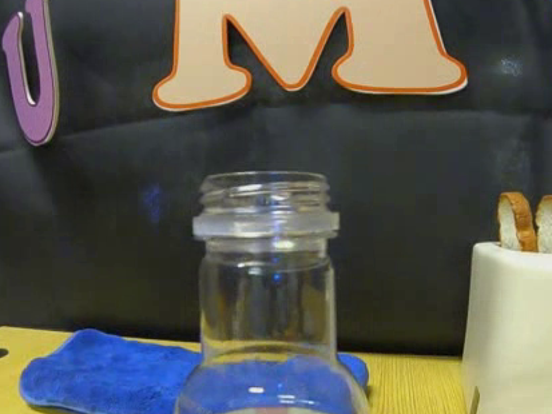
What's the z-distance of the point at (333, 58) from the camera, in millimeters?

Depth: 481 mm.

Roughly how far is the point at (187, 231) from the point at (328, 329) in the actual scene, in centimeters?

Roughly 45.4 cm in a straight line.

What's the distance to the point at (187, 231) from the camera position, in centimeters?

I'd estimate 54.5 cm.

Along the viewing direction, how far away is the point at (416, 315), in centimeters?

Around 46.5 cm.

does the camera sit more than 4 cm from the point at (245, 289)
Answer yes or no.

Yes.

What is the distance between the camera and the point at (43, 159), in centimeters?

Close to 59.9 cm.

